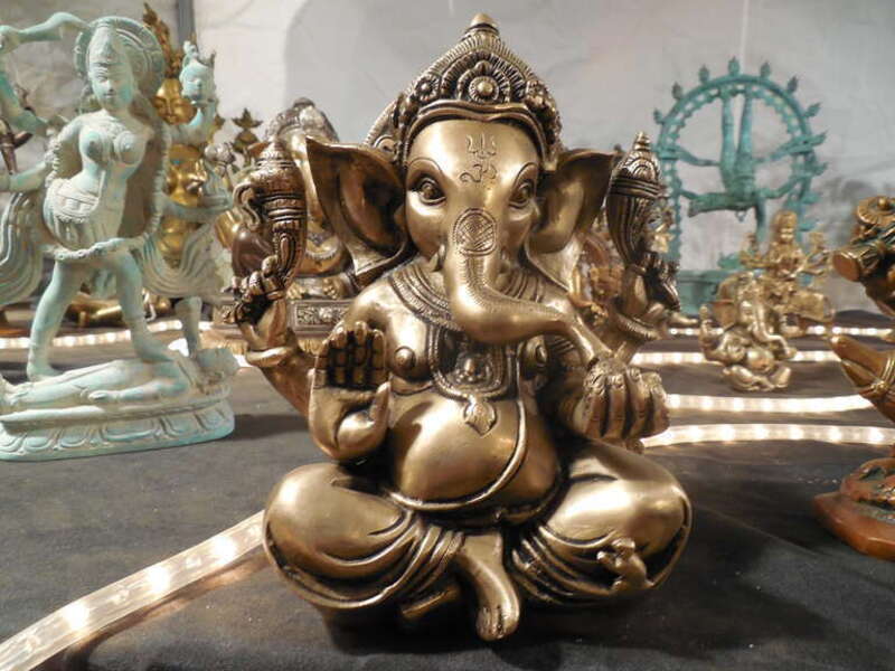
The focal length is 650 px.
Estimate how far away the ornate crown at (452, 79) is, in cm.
23.8
